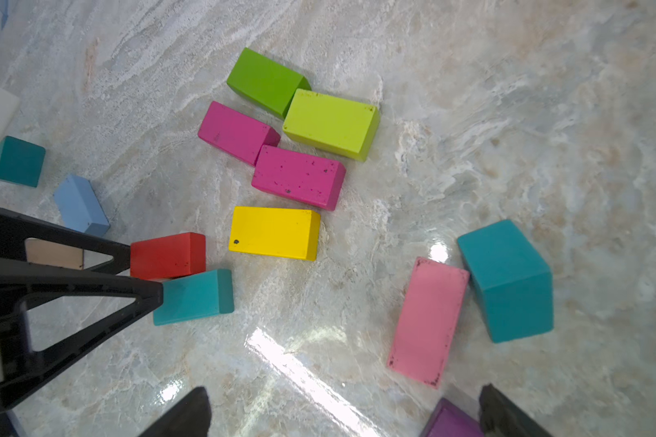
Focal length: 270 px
- Sideways, where's the speckled magenta block @ <304, 177> compared to the fingertips?
- Left 3.0 centimeters
- how far ahead along the gripper direction is the green block @ <261, 80>
- About 16.5 centimeters
- Could you work out how far sideways the hand must move to line up with the teal block @ <508, 269>?
- Right 7.6 centimeters
- is the yellow block @ <272, 231> left of the jaws
- Yes
- Would a move to the left bring the gripper in line with the green block @ <261, 80>?
- Yes
